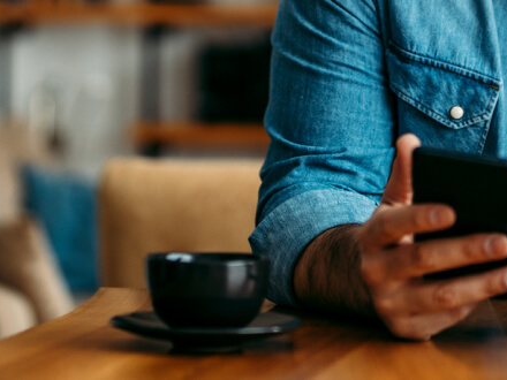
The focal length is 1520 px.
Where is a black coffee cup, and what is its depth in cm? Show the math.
Pixel: (206, 288)
Endpoints: (146, 285), (266, 291)
Span in pixels = √((266 − 146)² + (291 − 285)²) = 120 px
Actual span ≈ 9.0 cm
Depth = focal length × actual span / span in pixels = 1520 × 9.0 / 120 = 114.0 cm
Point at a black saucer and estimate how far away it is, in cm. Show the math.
Pixel: (204, 333)
Endpoints: (108, 323), (301, 325)
Span in pixels = √((301 − 108)² + (325 − 323)²) = 193 px
Actual span ≈ 14.5 cm
Depth = focal length × actual span / span in pixels = 1520 × 14.5 / 193 = 114.2 cm
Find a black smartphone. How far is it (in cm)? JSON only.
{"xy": [467, 198], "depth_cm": 113.8}
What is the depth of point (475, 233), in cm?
115.4
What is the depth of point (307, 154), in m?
1.69
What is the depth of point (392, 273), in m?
1.22
